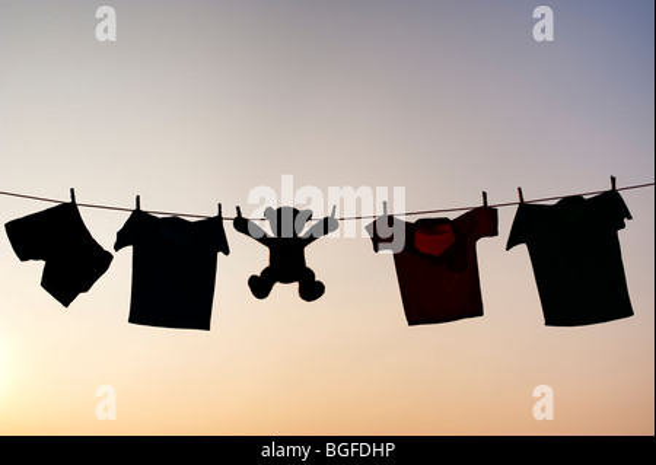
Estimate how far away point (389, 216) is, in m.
5.184
